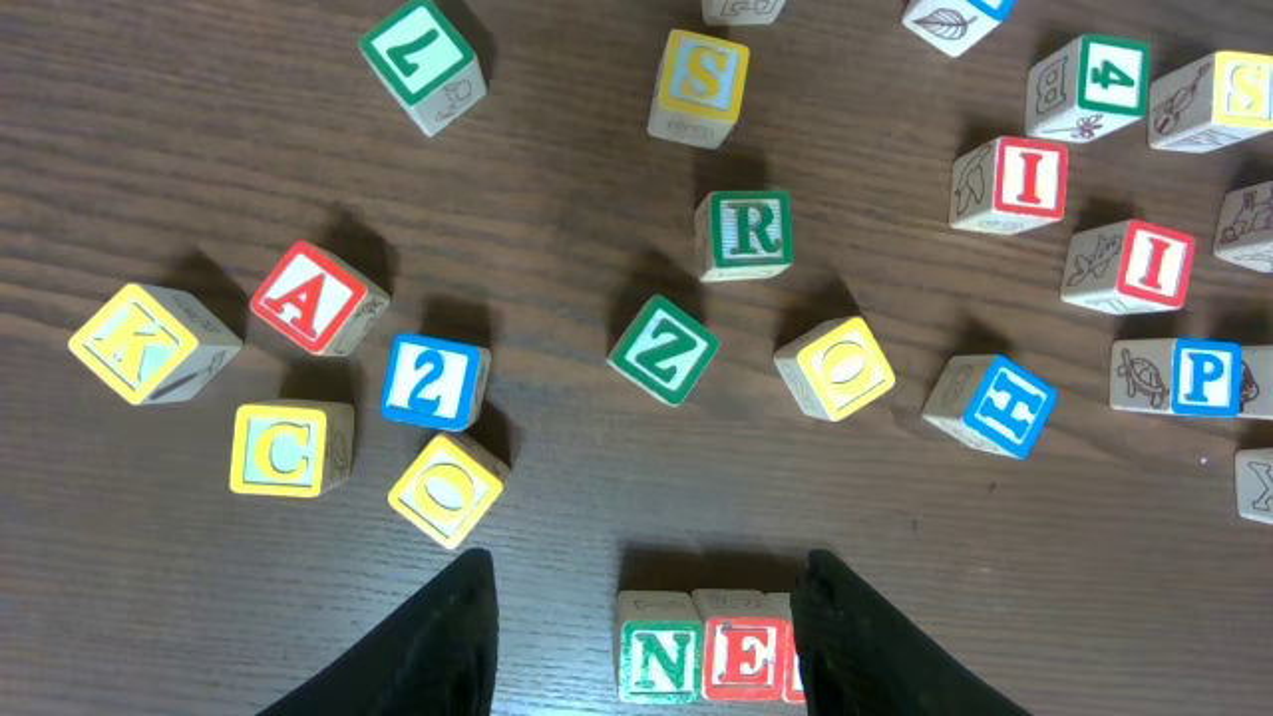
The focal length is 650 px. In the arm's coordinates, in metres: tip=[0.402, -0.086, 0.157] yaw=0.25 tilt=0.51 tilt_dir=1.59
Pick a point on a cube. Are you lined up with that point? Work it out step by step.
Cube: pixel (315, 299)
Spot straight below the gripper: (584, 459)
Error right in the picture ≈ -0.094 m
Error up in the picture ≈ 0.058 m
Picture right, in the arm's axes = (cos(yaw), sin(yaw)) = (cos(0.25), sin(0.25)) = (0.969, 0.247)
Picture up, in the arm's axes = (-sin(yaw), cos(yaw)) = (-0.247, 0.969)
Move = error right · picture right + error up · picture up = -0.094 · (0.969, 0.247) + 0.058 · (-0.247, 0.969) = (-0.105, 0.033) m
New position = tip + move = (0.402, -0.086) + (-0.105, 0.033) = (0.297, -0.053) m
Length of the move = √((-0.105)² + 0.033²) = 0.110 m
Lined up (within 0.02 m)? 0.110 ≥ 0.02, so no
